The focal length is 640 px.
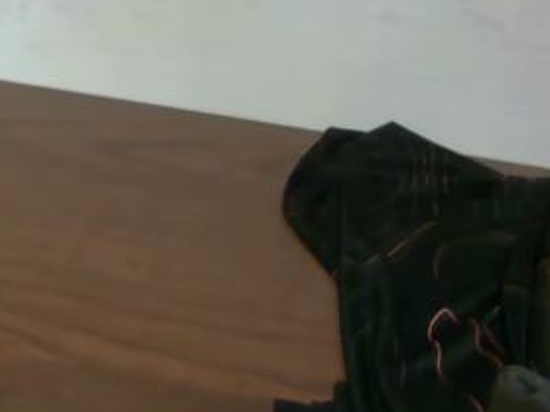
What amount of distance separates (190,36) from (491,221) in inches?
11.52

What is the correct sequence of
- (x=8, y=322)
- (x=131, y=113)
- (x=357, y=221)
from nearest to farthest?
(x=8, y=322)
(x=357, y=221)
(x=131, y=113)

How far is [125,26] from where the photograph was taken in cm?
56.6

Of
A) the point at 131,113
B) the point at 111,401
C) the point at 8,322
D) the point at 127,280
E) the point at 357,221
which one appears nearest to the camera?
the point at 111,401

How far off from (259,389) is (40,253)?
0.161 metres

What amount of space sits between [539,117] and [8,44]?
1.591ft

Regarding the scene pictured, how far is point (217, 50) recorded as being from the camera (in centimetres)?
57.5

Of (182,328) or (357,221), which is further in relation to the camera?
(357,221)

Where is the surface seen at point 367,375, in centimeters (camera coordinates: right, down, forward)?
(4.5, 8.6, 34.0)

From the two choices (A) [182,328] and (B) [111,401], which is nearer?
(B) [111,401]

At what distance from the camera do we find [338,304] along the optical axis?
401 mm

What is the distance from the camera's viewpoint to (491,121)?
0.600 meters

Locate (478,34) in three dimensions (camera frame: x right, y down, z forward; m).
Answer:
(0.166, -0.143, 0.564)

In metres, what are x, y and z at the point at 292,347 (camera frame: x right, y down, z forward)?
(0.008, 0.078, 0.360)

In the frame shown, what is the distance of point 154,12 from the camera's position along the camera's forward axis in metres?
0.559

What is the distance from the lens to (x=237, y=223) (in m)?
0.456

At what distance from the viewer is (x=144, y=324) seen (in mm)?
351

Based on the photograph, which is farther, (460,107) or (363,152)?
(460,107)

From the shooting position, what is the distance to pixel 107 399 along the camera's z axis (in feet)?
0.990

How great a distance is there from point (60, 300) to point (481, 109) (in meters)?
0.411

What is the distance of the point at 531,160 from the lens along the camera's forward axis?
2.019 ft

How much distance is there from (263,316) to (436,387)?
0.099 m

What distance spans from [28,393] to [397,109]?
41.7 cm
